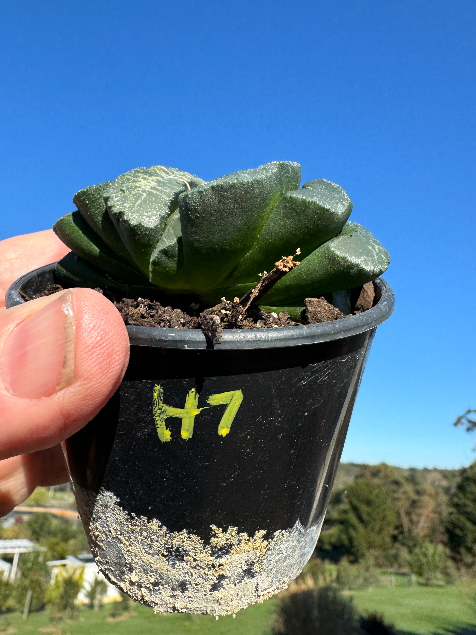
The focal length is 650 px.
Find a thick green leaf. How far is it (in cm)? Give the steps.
Location: (332, 267)
Edges: (263, 301), (381, 245)
Size in pixels = sqrt((381 - 263)^2 + (301 - 245)^2) = 131 px
Real size: about 2.2 cm
Distance = focal length * real size / size in pixels = 650 * 2.2 / 131 = 10.9 cm
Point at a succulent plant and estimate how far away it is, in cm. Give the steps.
Location: (218, 235)
Edges: (53, 227), (386, 250)
Size in pixels = sqrt((386 - 53)^2 + (250 - 227)^2) = 334 px
Real size: about 5.5 cm
Distance = focal length * real size / size in pixels = 650 * 5.5 / 334 = 10.7 cm
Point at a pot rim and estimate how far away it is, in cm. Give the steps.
Location: (243, 335)
Edges: (5, 303), (389, 316)
Size in pixels = sqrt((389 - 5)^2 + (316 - 303)^2) = 384 px
Real size: about 5.7 cm
Distance = focal length * real size / size in pixels = 650 * 5.7 / 384 = 9.6 cm
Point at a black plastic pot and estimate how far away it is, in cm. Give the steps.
Location: (216, 455)
Edges: (114, 582), (378, 281)
Size in pixels = sqrt((378 - 114)^2 + (582 - 281)^2) = 400 px
Real size: about 6.4 cm
Distance = focal length * real size / size in pixels = 650 * 6.4 / 400 = 10.4 cm
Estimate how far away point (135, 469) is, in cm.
10.3
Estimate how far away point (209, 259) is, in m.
0.104
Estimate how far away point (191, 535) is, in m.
0.105
